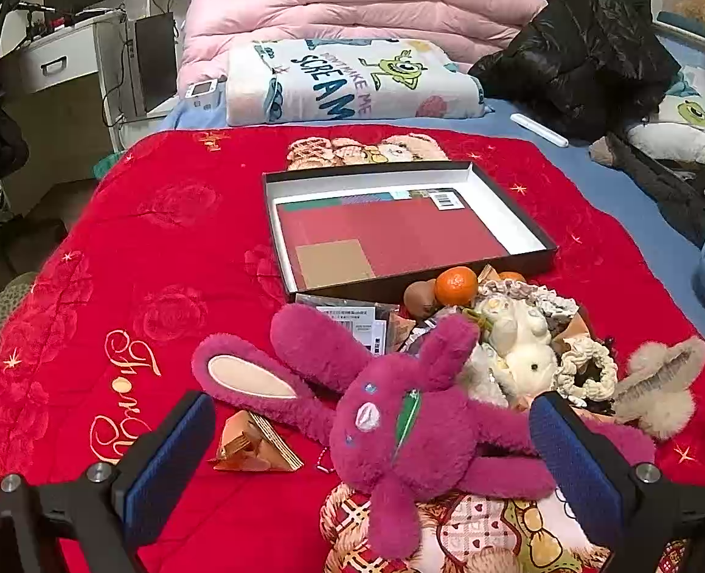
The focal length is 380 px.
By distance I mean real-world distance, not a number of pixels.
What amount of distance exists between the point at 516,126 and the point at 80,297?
0.940 meters

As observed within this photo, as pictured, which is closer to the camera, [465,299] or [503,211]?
[465,299]

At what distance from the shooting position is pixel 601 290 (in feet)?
1.236

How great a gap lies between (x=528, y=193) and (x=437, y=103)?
36.0 cm

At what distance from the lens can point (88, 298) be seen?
0.330 meters

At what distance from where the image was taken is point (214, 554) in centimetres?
18.7

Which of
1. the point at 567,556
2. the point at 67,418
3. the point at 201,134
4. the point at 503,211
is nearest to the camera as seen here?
the point at 567,556

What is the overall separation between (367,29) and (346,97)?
450 mm

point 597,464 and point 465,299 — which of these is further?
point 465,299

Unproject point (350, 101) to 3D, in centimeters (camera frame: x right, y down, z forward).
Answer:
(-0.9, -38.3, 70.7)

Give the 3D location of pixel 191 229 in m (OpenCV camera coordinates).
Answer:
(-0.196, -0.068, 0.421)

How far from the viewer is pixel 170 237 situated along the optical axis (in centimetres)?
40.8

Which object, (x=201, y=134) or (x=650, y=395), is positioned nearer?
(x=650, y=395)

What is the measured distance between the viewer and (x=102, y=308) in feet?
1.061

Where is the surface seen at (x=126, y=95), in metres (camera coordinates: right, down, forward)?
(-0.767, -0.632, 0.956)

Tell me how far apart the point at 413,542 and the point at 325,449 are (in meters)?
0.092

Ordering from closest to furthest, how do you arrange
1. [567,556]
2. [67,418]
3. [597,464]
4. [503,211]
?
[597,464], [567,556], [67,418], [503,211]

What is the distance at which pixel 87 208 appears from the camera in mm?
462

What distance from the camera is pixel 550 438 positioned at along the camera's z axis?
8.7cm

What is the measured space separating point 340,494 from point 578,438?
19.4cm

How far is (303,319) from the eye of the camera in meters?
0.260

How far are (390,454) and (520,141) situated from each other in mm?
712

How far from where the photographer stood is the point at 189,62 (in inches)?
35.78
